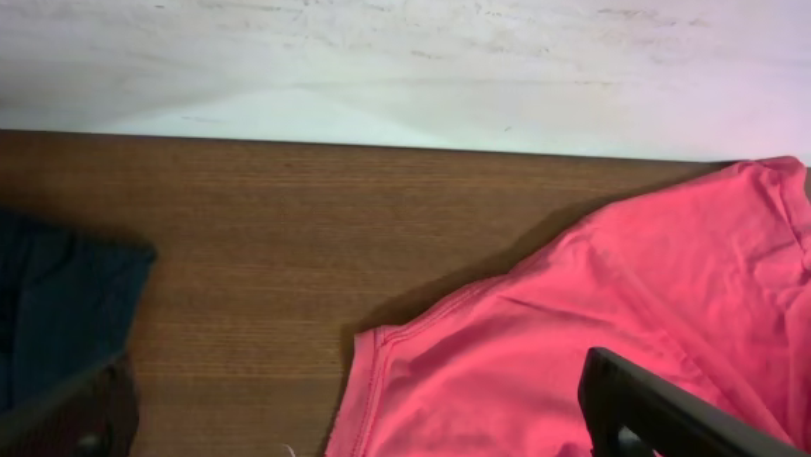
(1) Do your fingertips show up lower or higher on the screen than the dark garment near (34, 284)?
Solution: lower
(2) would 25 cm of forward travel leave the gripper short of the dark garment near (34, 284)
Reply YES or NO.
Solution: NO
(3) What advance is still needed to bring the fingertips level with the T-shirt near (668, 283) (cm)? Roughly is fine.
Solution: approx. 19 cm
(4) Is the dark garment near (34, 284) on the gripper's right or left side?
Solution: left
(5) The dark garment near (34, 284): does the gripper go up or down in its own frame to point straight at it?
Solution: down
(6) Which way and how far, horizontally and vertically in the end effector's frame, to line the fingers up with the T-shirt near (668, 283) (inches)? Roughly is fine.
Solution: right by 8 in / down by 4 in
